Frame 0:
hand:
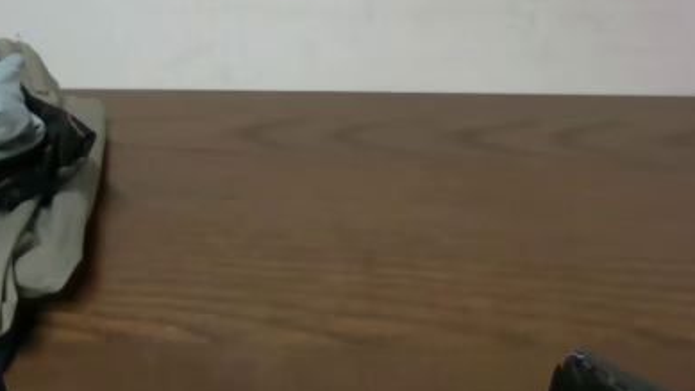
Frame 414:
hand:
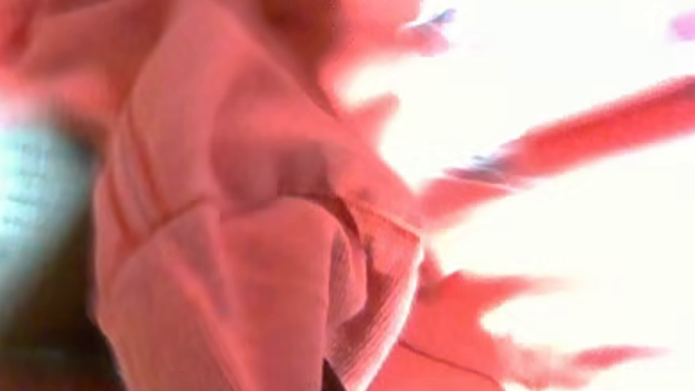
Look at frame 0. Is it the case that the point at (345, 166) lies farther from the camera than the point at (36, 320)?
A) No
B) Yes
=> B
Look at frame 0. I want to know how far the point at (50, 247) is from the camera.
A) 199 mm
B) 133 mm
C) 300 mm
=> C
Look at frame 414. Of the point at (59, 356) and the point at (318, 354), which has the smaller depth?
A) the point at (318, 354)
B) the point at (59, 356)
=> A
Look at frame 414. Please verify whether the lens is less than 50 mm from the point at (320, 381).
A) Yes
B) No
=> B
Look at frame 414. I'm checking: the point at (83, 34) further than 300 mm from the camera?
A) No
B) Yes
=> A
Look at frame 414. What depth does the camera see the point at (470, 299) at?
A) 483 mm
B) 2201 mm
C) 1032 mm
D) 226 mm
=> D
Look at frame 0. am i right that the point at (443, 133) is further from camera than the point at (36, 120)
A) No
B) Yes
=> B
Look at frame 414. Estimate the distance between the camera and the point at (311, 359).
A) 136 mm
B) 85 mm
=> B
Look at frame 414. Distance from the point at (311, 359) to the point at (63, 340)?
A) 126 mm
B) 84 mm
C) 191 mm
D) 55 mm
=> A
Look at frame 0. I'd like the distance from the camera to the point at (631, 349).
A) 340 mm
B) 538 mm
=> A
